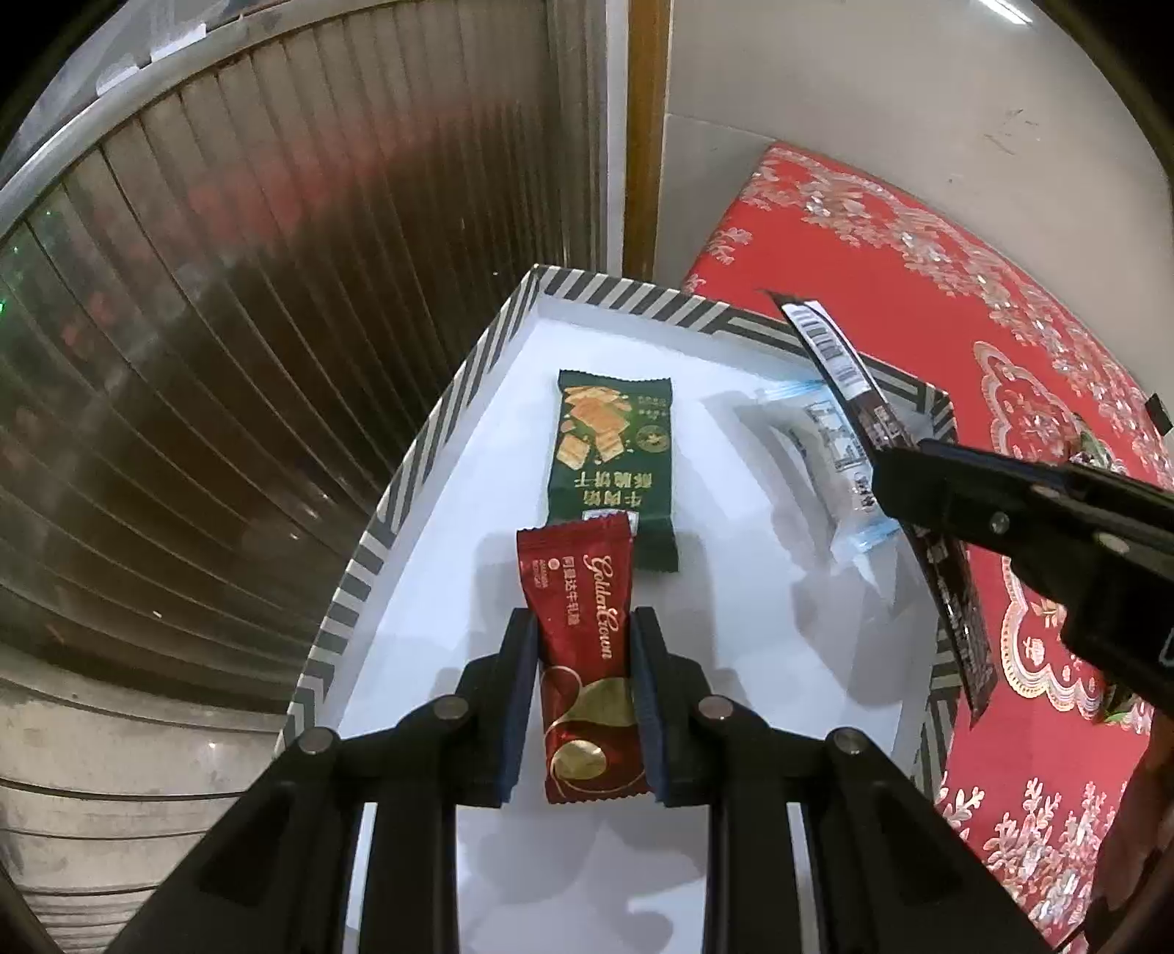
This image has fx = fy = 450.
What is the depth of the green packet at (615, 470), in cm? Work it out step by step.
Physical span: about 4.8 cm
Edges: (551, 469), (671, 472)
Span in the image = sqrt((671 - 551)^2 + (472 - 469)^2) = 120 px
Depth = focal length * physical span / span in the image = 450 * 4.8 / 120 = 18.0 cm
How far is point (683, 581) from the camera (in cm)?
16.7
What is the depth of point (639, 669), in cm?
10.2
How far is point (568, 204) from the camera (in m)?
0.456
